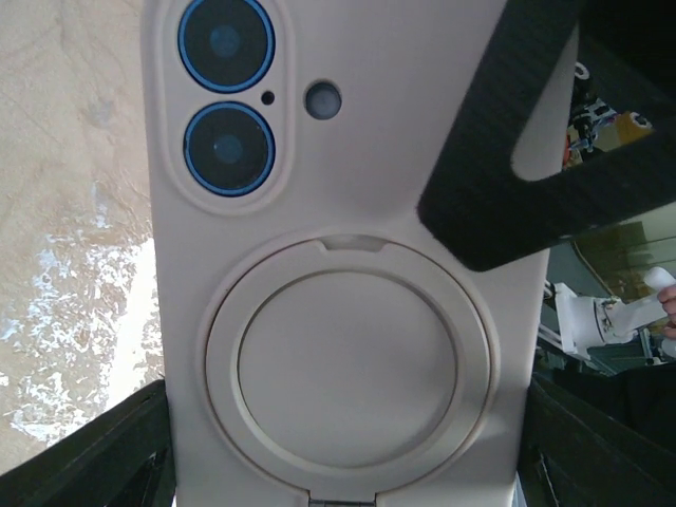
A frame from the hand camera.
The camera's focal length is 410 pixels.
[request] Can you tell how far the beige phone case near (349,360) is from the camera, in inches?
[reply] 3.2
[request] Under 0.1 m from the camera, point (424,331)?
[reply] Yep.
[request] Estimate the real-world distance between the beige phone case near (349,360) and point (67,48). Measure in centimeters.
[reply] 28.5
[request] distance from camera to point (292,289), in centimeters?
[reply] 7.8
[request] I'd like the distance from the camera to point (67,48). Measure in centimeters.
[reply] 25.3
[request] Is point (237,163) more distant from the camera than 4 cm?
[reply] Yep.
